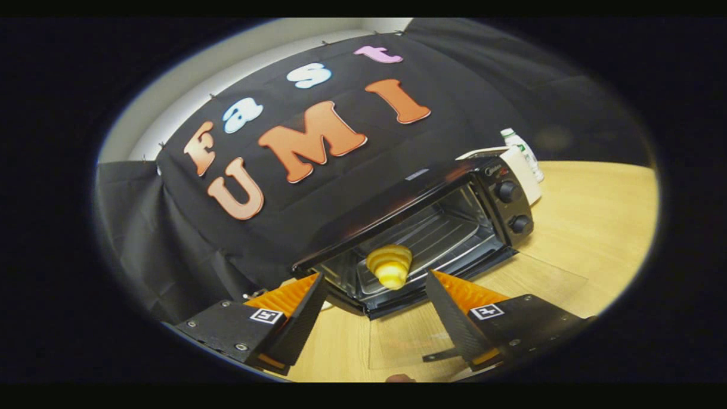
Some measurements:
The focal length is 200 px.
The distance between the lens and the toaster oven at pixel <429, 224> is 0.408 m.
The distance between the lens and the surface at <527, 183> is 0.309 m.
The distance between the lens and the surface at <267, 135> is 0.696 m.
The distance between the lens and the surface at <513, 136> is 0.380 m.
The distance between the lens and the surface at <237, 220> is 0.777 m.
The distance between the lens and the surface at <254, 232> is 0.788 m.
